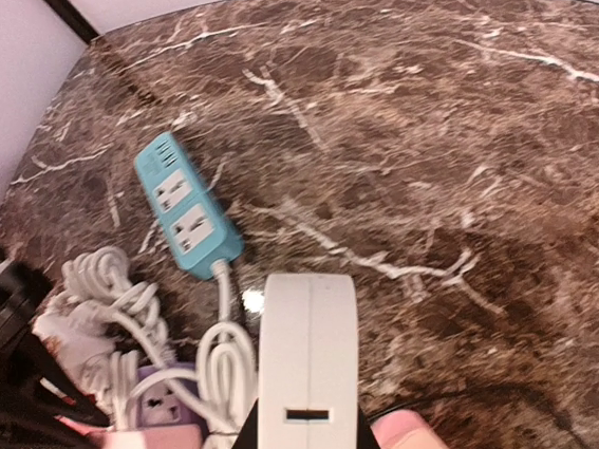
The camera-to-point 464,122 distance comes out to 11.3 inches.
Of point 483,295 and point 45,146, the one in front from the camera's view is point 483,295.
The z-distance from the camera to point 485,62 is 11.9 inches.
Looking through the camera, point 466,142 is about 11.0 inches away.
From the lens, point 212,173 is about 13.7 inches away.
